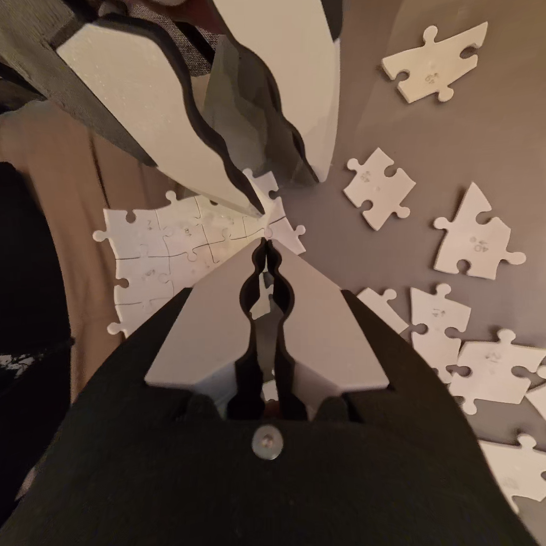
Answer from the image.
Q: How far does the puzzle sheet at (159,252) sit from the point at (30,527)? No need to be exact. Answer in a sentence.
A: Between the point at (30,527) and the puzzle sheet at (159,252), the distance is 12 centimetres.
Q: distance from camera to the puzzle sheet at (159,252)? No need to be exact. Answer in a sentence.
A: The camera depth at the puzzle sheet at (159,252) is 15 centimetres.
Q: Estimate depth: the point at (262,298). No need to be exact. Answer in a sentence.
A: Measured from the camera, the point at (262,298) is 16 centimetres away.
